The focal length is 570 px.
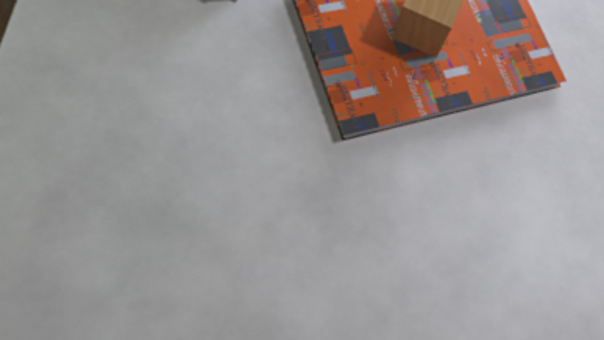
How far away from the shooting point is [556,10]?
536 mm

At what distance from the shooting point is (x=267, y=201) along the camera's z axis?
0.445 metres

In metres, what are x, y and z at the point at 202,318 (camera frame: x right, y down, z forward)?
(-0.070, 0.106, 0.409)

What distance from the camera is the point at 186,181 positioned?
0.447m

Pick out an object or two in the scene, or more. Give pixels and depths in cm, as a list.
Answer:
- block [428, 13]: 45.5 cm
- book [408, 77]: 48.2 cm

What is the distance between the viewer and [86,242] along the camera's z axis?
0.425m

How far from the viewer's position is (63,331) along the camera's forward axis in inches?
15.80

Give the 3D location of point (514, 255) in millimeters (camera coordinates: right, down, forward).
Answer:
(172, 69, 442)

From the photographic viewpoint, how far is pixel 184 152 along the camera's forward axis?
0.456 metres

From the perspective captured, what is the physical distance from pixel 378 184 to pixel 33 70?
0.928 ft

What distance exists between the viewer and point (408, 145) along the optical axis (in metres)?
0.471

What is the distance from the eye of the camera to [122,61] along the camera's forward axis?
0.481m
